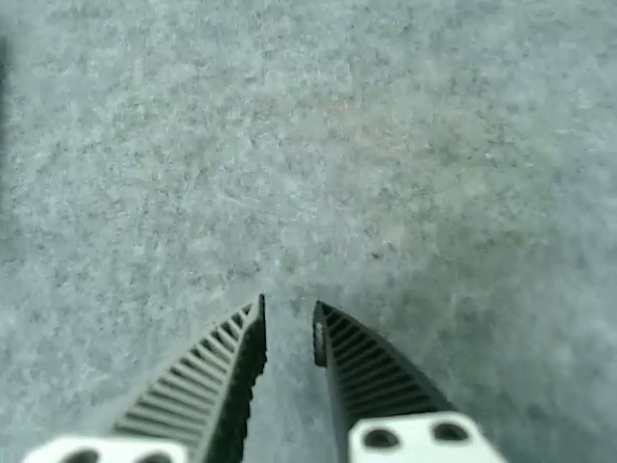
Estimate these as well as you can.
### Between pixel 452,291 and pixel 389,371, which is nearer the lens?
Pixel 389,371

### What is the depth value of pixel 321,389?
0.155m

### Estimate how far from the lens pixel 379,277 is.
0.168m

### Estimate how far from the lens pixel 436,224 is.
0.175m

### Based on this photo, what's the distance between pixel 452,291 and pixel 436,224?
0.028m

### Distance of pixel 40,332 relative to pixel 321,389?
0.114m

